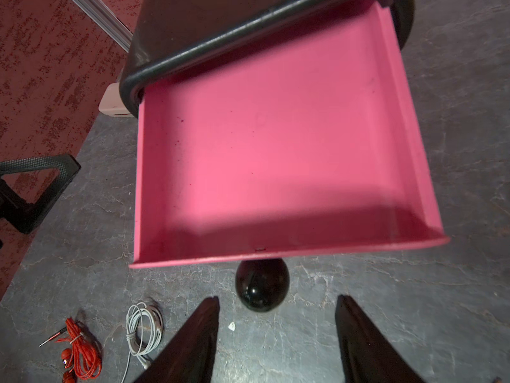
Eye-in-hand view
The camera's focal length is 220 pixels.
Estimate the left/right move needed to align the gripper with the round black knob. Report lengths in millimetres. Roughly is fine. Use signs: + is left.
=> 7
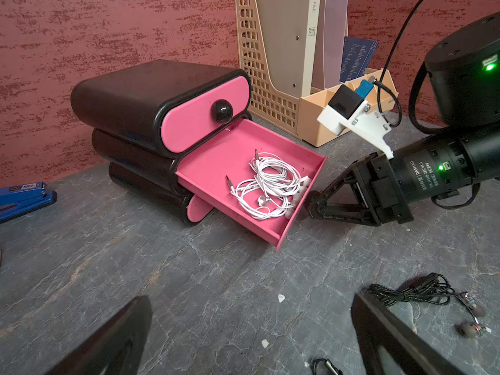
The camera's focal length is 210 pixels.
Estimate the left/right move needed to align the gripper with the round black knob at (221, 110). Report lengths in millimetres. Roughly is fine. Positive means left.
=> 39
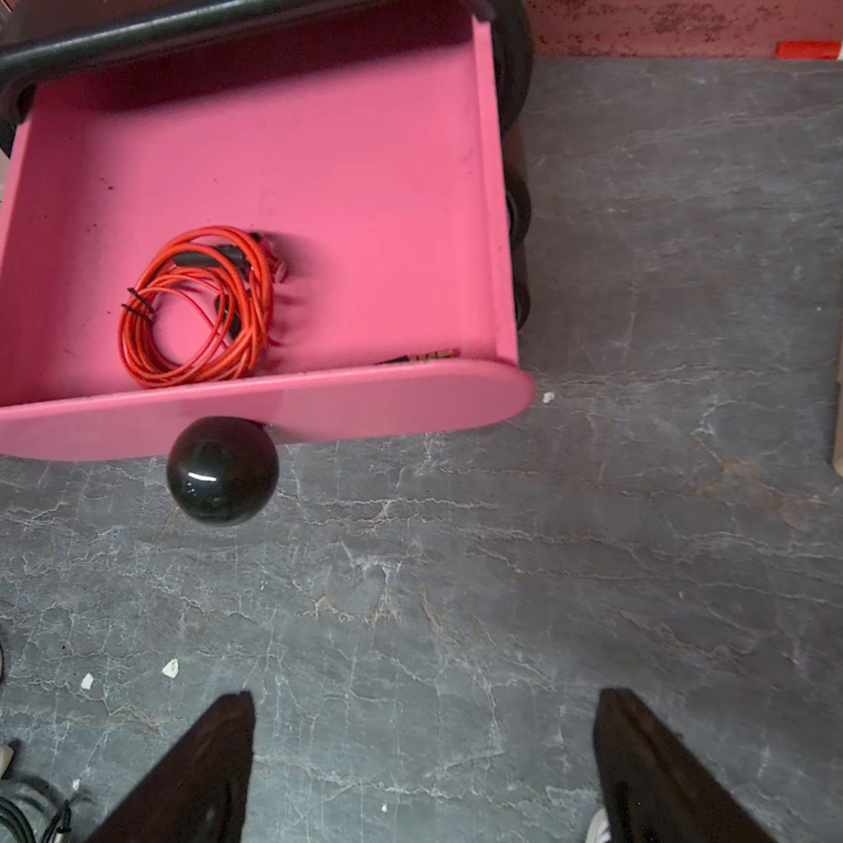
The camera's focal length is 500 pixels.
Estimate the left/right move needed to align the gripper with the round black knob. Report lengths in millimetres. Roughly is fine. Use signs: + is left.
=> 52
